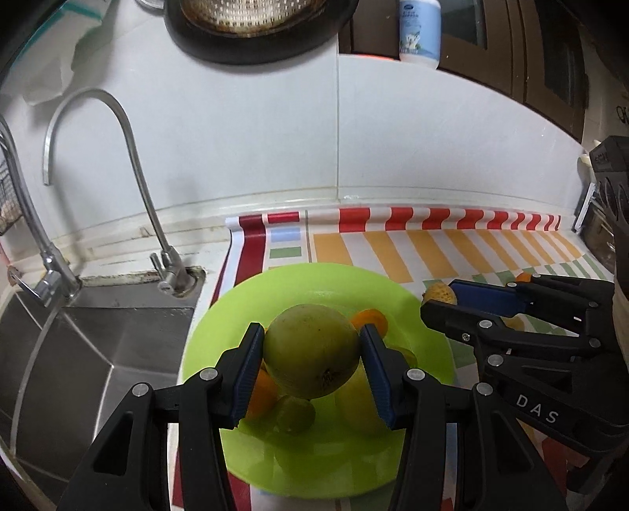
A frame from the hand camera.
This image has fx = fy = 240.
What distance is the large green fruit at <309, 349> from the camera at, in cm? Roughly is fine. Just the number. 10
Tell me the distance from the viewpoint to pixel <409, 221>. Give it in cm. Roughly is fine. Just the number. 34
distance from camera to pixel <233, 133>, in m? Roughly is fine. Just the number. 0.26
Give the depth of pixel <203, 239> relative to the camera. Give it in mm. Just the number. 334
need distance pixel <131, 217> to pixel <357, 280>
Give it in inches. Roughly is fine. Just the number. 14
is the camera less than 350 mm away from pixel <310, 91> Yep
